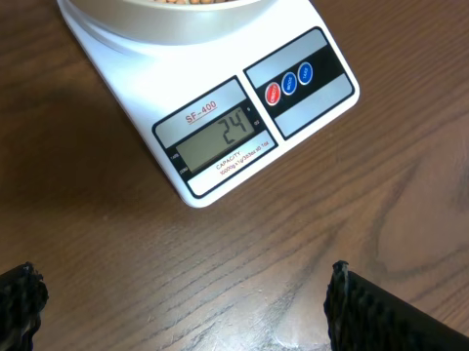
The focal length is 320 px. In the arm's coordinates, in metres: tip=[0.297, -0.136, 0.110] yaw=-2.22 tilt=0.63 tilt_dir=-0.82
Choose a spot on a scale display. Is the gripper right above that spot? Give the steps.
Scale display: at (222, 136)
Spot straight below the gripper: (165, 255)
Gap right in the image ≈ 0.035 m
Gap up in the image ≈ 0.077 m
Image right, in the arm's axes = (cos(yaw), sin(yaw)) = (cos(-2.22), sin(-2.22)) = (-0.605, -0.797)
Image up, in the arm's axes = (-sin(yaw), cos(yaw)) = (0.797, -0.605)
Move = gap right * image right + gap up * image up = 0.035 * (-0.605, -0.797) + 0.077 * (0.797, -0.605) = (0.040, -0.074) m
Target = tip + move = (0.297, -0.136) + (0.040, -0.074) = (0.337, -0.210) m
Distance to move = sqrt(0.040^2 + (-0.074)^2) = 0.084 m
Lined up (within 0.02 m)? 0.084 >= 0.02, so no
